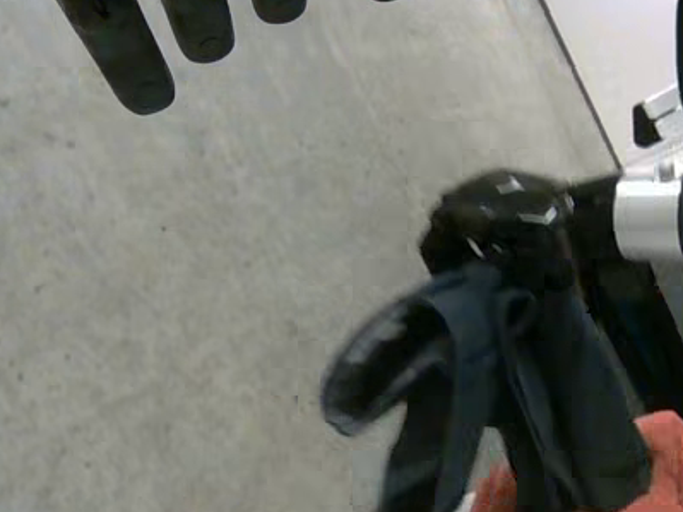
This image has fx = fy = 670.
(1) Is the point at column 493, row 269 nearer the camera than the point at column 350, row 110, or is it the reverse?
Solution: That's the point at column 493, row 269.
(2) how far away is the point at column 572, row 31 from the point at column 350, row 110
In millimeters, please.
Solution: Looks like 1520 mm.
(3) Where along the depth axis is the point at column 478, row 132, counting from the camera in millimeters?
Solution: Maybe 1680 mm.
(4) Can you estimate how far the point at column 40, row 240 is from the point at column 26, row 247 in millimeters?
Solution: That's roughly 18 mm.
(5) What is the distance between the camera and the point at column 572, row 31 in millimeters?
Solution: The depth is 2422 mm.
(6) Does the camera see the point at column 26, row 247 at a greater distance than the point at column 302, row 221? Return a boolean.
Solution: False
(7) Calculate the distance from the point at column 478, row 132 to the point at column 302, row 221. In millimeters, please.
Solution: Roughly 782 mm.
